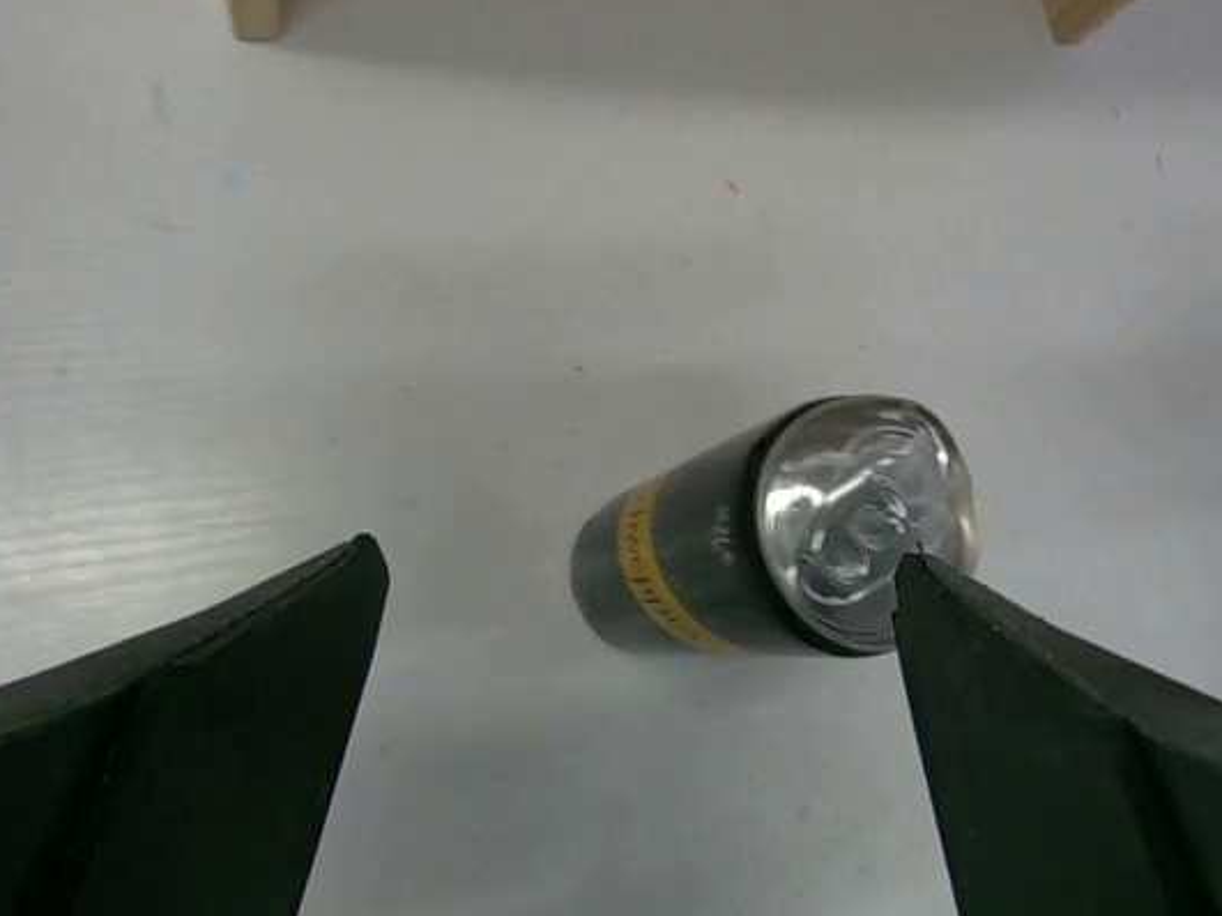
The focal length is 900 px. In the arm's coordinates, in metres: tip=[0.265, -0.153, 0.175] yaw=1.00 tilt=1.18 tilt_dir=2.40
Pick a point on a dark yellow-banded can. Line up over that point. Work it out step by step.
Dark yellow-banded can: at (758, 548)
Where the gripper would land: (464, 632)
Gap right in the picture ≈ 0.032 m
Gap up in the picture ≈ 0.009 m
Picture right, in the arm's axes = (cos(yaw), sin(yaw)) = (cos(1.00), sin(1.00)) = (0.540, 0.841)
Picture up, in the arm's axes = (-sin(yaw), cos(yaw)) = (-0.841, 0.540)
Move = gap right × picture right + gap up × picture up = 0.032 × (0.540, 0.841) + 0.009 × (-0.841, 0.540) = (0.010, 0.032) m
New position = tip + move = (0.265, -0.153) + (0.010, 0.032) = (0.275, -0.121) m
Length of the move = √(0.010² + 0.032²) = 0.034 m
Lined up to begin with (within 0.02 m)? 0.034 ≥ 0.02, so no
